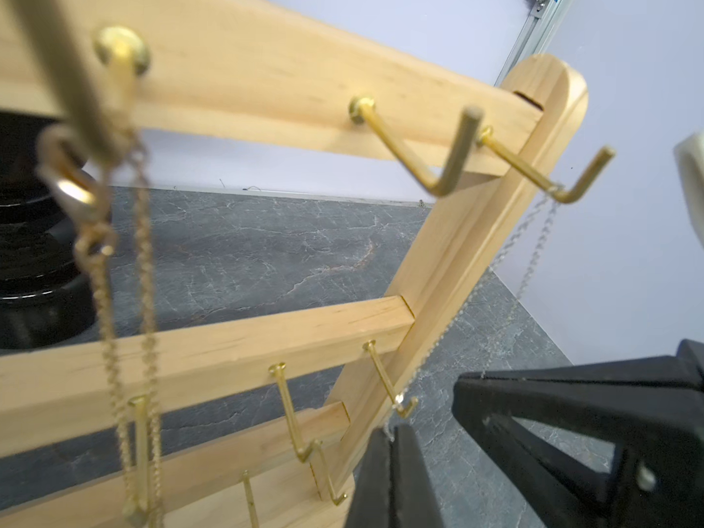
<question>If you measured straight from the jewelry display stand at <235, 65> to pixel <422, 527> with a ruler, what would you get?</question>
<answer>8.5 cm.</answer>
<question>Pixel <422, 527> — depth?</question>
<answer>6.2 cm.</answer>
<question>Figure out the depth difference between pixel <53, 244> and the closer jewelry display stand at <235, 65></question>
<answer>18.2 cm.</answer>
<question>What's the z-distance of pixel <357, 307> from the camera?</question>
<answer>14.1 cm.</answer>
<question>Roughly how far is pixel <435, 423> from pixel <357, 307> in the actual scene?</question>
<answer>24.1 cm.</answer>
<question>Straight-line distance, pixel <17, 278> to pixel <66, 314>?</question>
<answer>4.6 cm.</answer>
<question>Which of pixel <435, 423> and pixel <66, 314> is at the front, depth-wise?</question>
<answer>Pixel <66, 314>.</answer>
